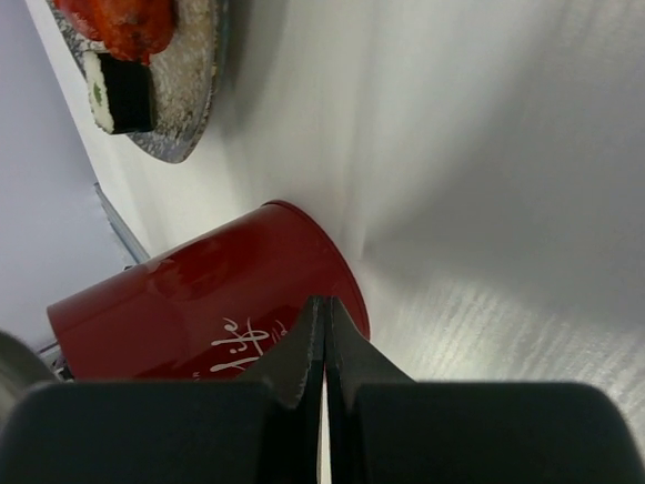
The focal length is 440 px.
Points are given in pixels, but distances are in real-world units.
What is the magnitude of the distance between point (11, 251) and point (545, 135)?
0.794 m

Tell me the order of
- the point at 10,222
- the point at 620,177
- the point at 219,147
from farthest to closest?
the point at 10,222, the point at 219,147, the point at 620,177

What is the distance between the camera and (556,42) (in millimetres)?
77

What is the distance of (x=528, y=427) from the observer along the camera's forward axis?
0.101ft

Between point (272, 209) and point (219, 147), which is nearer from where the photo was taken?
point (272, 209)

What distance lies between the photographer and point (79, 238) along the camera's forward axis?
0.739 meters

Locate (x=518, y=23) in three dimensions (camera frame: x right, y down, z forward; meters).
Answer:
(0.037, -0.041, 0.080)

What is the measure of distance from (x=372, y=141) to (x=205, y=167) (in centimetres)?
14.6

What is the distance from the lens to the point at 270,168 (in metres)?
0.186

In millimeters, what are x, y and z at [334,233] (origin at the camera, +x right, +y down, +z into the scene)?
(5, -3, 167)

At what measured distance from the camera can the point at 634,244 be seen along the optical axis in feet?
0.264

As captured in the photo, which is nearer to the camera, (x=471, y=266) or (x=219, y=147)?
(x=471, y=266)

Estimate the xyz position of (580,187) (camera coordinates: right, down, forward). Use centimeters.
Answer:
(5.1, -1.1, 8.4)

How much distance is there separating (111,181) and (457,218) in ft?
1.777

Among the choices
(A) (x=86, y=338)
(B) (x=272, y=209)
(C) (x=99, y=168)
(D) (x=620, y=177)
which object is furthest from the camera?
(C) (x=99, y=168)

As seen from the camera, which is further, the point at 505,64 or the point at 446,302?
the point at 446,302

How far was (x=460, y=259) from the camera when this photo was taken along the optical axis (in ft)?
0.391

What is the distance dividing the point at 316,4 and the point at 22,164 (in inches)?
25.58

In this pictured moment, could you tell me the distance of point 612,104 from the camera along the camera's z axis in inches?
2.90

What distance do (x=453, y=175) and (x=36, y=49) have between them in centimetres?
62.8

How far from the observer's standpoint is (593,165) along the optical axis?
81 mm

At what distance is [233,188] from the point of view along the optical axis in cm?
22.7

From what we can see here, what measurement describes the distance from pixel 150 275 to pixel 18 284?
715 millimetres
